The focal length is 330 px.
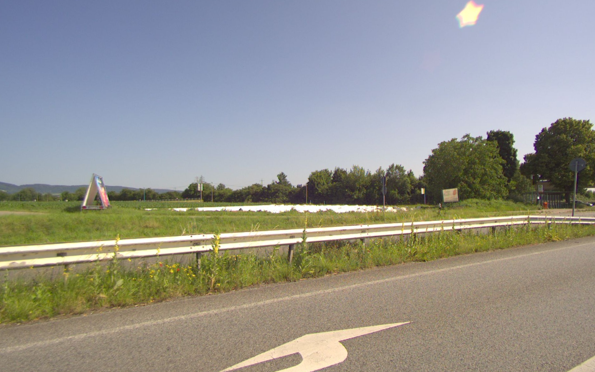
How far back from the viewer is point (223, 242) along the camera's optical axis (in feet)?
20.3

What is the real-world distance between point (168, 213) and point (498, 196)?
5307 centimetres

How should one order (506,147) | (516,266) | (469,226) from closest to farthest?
(516,266)
(469,226)
(506,147)

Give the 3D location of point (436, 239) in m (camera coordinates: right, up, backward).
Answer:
(3.84, -1.42, -9.24)

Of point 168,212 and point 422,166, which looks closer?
point 168,212

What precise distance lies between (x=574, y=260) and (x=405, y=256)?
3.71 metres

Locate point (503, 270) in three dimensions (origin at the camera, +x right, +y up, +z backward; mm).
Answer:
(3958, -1551, -6394)

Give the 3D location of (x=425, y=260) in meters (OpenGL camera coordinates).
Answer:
(2.72, -1.53, -7.10)

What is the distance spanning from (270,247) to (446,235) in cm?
533

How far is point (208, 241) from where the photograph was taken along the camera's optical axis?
6005 mm

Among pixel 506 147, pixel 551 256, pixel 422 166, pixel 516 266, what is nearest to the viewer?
pixel 516 266

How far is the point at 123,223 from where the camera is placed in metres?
16.9

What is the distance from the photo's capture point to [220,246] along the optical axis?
6.13 m

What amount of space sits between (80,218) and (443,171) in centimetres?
4490

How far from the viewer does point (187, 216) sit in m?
19.2

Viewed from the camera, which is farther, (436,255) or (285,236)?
(436,255)

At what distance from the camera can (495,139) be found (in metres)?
56.4

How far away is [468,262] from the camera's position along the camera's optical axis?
6.93 m

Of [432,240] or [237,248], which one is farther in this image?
[432,240]

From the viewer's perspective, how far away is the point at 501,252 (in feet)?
26.7

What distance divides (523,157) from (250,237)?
71.1m

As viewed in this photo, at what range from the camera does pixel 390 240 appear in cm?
902

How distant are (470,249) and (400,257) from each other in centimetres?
254
